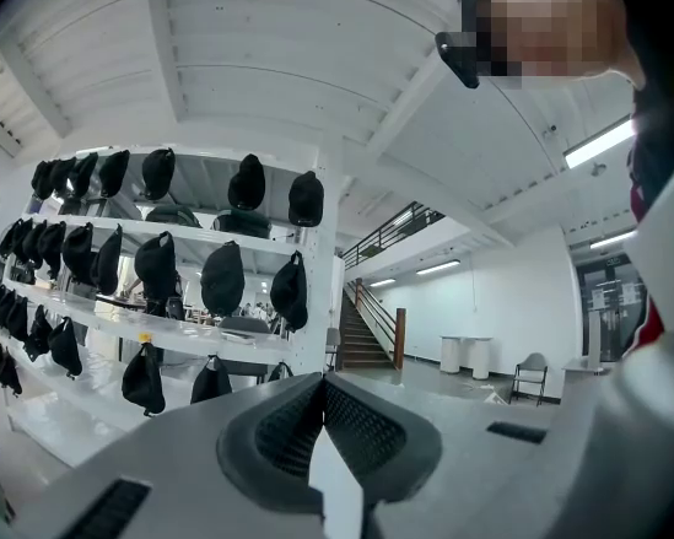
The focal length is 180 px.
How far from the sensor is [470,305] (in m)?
3.501

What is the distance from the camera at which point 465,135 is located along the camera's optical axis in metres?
1.388

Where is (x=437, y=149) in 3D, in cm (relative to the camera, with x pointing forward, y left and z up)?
(161.7, -103.2, 122.3)

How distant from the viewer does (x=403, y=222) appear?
4511mm

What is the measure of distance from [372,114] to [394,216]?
3.413 m

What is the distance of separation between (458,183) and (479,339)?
2.711 metres

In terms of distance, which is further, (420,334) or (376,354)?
(420,334)

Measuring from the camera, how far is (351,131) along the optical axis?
1574 mm

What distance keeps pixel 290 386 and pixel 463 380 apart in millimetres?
3887

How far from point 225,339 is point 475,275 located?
4479 millimetres

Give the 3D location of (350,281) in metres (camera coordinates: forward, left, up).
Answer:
(5.861, -0.433, -0.386)

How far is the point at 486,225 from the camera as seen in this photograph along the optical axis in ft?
7.753

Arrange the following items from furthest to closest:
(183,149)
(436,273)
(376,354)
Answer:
(436,273), (376,354), (183,149)

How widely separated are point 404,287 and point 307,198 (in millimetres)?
5115

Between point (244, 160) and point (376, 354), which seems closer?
point (244, 160)

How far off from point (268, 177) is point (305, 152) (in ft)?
3.069

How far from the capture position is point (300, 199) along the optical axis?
711 millimetres

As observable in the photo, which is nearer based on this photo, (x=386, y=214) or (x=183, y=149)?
(x=183, y=149)

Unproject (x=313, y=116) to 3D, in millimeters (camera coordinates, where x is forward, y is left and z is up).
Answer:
(1414, 179, 1391)

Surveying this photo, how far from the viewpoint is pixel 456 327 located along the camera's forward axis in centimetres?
369.0

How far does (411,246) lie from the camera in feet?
12.666

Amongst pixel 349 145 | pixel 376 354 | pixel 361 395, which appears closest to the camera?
pixel 361 395

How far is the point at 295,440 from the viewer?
0.064 meters
